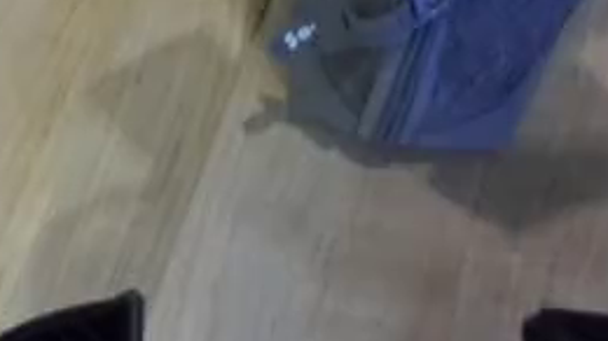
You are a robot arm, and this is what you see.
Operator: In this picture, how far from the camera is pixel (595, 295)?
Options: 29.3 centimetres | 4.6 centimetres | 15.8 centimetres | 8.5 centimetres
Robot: 29.3 centimetres
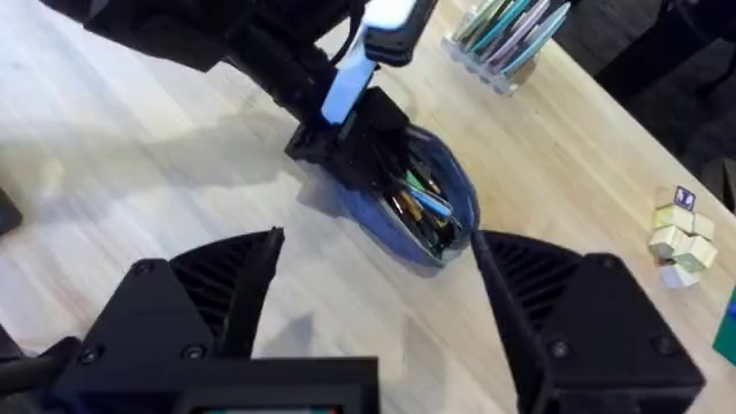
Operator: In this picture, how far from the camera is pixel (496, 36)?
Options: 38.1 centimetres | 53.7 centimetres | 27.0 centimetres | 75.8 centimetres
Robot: 53.7 centimetres
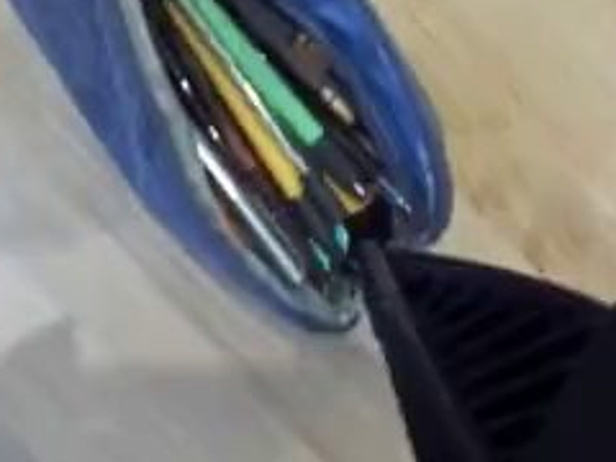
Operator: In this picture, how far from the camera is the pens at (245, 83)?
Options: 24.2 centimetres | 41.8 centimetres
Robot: 41.8 centimetres
